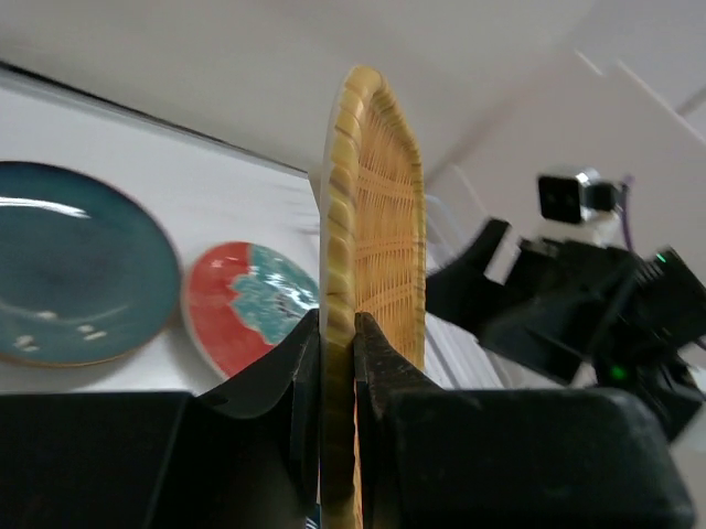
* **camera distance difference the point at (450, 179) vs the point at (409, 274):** 76.5 cm
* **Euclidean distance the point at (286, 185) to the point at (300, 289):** 24.6 cm
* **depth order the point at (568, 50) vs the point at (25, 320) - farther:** the point at (568, 50)
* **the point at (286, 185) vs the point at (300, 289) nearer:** the point at (300, 289)
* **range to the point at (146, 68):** 55.5 cm
